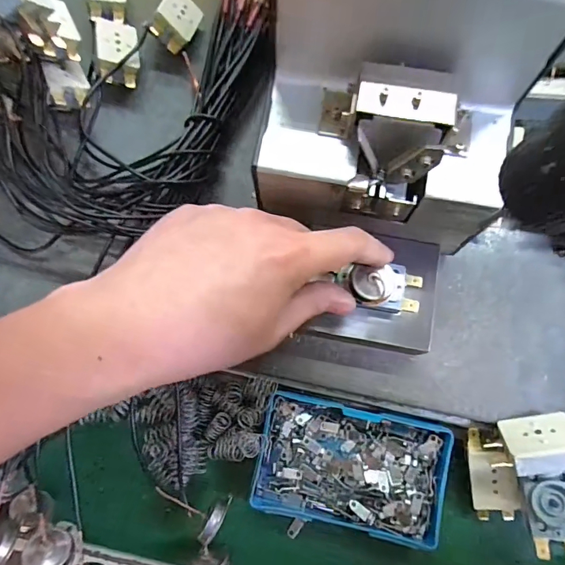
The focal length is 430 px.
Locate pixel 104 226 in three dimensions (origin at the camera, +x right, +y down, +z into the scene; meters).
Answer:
(-0.105, -0.033, 0.252)

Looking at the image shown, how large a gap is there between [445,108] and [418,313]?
11.4 cm

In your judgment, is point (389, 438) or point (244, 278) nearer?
point (244, 278)

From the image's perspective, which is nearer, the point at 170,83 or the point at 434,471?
the point at 434,471

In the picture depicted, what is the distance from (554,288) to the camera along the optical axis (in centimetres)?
27.9

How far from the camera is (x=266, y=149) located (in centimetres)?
21.9

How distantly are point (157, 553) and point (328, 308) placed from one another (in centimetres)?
19.6

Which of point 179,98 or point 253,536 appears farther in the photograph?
point 179,98

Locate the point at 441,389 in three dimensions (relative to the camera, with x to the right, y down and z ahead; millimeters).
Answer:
(99, 66, 265)

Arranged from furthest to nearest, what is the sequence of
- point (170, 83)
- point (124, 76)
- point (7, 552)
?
point (170, 83) → point (124, 76) → point (7, 552)

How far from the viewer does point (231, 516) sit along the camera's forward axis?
27.8 cm

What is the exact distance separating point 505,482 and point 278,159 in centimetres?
23.5

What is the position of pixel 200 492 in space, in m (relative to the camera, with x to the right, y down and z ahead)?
(-0.054, 0.138, 0.281)

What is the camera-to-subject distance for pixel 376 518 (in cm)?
26.4

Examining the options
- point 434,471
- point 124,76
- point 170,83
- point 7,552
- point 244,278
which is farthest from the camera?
point 170,83

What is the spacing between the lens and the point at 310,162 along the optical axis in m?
0.22

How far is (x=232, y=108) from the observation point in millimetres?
289

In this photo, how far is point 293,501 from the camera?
0.891 ft

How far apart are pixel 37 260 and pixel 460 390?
285 millimetres

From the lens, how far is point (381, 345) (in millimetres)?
252

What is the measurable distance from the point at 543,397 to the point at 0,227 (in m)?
0.37

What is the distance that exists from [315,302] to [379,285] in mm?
38

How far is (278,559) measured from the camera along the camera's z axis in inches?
10.81
